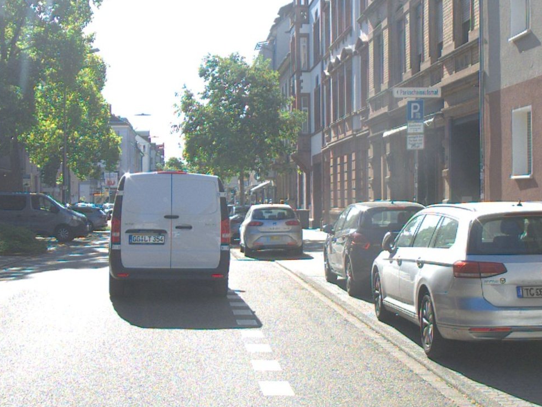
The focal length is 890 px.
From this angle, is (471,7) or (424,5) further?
(424,5)

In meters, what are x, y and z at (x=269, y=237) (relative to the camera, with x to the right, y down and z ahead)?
(-0.04, 0.93, 25.54)

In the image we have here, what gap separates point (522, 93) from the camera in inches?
736

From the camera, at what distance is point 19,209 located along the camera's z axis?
36.8 metres

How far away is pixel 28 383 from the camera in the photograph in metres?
7.31

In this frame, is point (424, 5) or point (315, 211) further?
point (315, 211)

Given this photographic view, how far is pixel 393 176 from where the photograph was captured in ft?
102

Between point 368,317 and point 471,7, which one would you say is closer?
point 368,317

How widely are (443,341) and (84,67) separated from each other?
37910 mm

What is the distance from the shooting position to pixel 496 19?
20.1 metres

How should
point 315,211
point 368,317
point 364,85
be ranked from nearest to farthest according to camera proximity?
point 368,317 → point 364,85 → point 315,211

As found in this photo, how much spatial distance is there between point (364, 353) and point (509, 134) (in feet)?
37.9

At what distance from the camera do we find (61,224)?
37.2 m

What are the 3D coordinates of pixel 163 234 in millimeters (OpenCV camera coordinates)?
(-1572, 437, 13046)

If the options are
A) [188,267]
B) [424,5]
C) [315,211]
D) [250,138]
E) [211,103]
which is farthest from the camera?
[315,211]

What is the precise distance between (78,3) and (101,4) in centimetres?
112

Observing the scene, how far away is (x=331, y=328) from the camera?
1079 centimetres

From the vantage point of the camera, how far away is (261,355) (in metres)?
8.72

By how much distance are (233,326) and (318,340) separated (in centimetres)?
144

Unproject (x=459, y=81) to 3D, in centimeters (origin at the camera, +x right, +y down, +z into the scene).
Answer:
(475, -292, 2253)

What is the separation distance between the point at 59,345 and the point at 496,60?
45.7 ft

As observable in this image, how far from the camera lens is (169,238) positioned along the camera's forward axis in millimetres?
13082

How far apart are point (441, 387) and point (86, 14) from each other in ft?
124
